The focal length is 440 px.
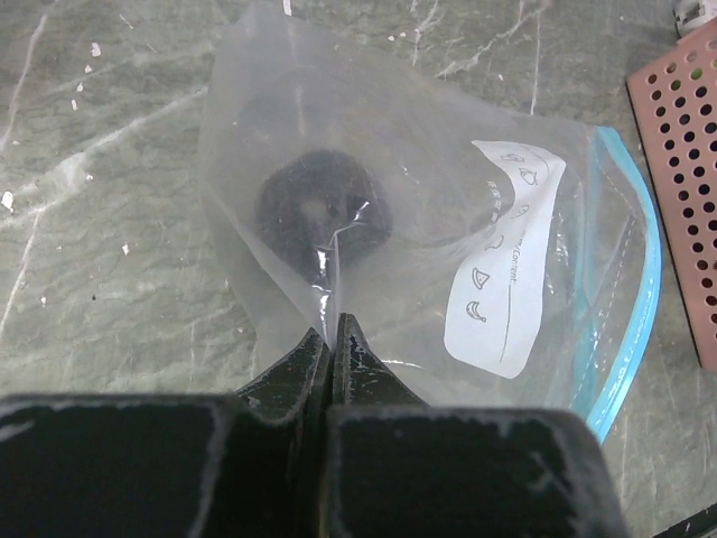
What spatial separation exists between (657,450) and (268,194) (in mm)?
341

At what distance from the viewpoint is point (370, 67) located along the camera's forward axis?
0.901 ft

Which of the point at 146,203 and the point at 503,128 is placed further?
the point at 503,128

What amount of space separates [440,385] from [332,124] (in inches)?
6.53

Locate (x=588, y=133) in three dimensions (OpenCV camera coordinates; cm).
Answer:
(19.0, -11.3, 35.7)

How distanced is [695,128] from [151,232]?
1.321 ft

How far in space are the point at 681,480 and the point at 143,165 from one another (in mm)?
431

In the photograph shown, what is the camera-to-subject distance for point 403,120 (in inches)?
11.05

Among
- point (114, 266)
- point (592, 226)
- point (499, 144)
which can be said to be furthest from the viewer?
point (592, 226)

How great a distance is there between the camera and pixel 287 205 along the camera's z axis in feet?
0.76

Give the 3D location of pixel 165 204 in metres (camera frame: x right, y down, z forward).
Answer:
(-0.092, -0.032, 0.209)

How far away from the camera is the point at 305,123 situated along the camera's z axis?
0.25 meters

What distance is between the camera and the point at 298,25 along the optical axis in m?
0.26

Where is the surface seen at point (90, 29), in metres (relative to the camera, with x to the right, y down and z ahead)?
(-0.128, -0.116, 0.207)

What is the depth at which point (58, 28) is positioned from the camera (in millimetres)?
201

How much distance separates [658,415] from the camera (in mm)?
337

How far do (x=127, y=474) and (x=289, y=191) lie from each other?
212 mm

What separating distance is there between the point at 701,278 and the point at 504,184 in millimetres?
194

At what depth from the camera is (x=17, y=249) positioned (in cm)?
18.1

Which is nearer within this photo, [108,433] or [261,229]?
[108,433]

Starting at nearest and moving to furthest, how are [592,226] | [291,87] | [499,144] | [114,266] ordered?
[114,266] → [291,87] → [499,144] → [592,226]

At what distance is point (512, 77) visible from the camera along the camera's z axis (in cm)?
32.9

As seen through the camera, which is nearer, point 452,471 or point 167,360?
point 452,471
